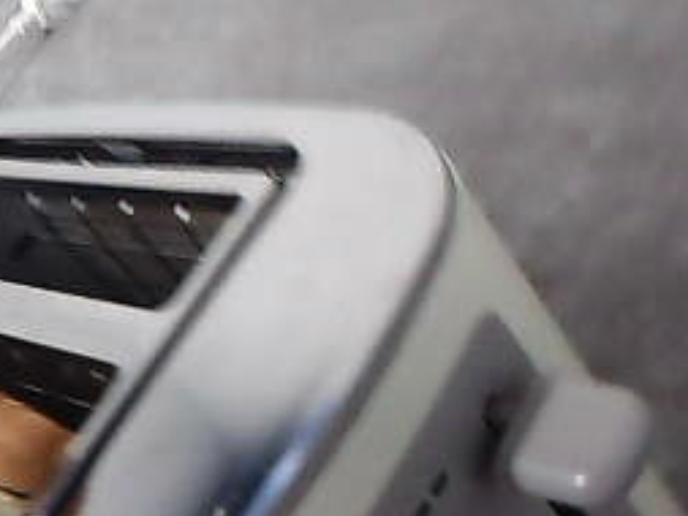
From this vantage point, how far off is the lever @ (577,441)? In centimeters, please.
approx. 24.8 cm
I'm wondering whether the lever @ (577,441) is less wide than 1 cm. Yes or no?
no
